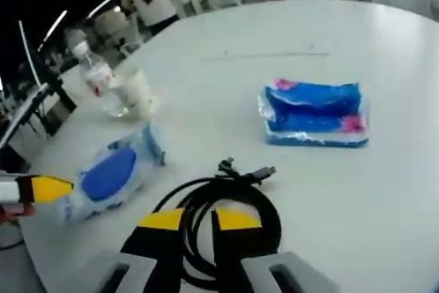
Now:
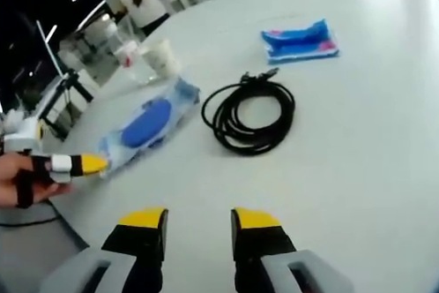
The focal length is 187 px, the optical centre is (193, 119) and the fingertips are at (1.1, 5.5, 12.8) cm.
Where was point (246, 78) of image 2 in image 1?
[225, 168]
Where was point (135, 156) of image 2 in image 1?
[93, 214]
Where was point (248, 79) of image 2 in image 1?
[227, 171]
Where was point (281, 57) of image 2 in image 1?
[285, 136]
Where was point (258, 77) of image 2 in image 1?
[243, 175]
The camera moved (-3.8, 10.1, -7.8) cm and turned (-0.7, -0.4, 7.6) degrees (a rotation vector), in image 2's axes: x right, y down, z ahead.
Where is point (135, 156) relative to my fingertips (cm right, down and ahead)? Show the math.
Match in image 1: (93, 214)
Lens distortion: too large to triangulate
Depth by eye ≈ 28.4 cm
Right of the camera ≈ -9.3 cm
Down from the camera ≈ 5.9 cm
Offset = (right, down, depth) - fingertips = (-9.3, 5.9, 28.4) - (1.1, 5.5, 12.8) = (-10.4, 0.4, 15.6) cm
Between the fingers? no
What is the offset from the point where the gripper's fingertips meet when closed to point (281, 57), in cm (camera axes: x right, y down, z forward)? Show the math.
Match in image 1: (285, 136)
Lens distortion: too large to triangulate
Depth by eye ≈ 26.3 cm
Right of the camera ≈ 14.0 cm
Down from the camera ≈ -9.9 cm
Offset = (right, down, depth) - fingertips = (14.0, -9.9, 26.3) - (1.1, 5.5, 12.8) = (12.9, -15.4, 13.5) cm
Between the fingers? no
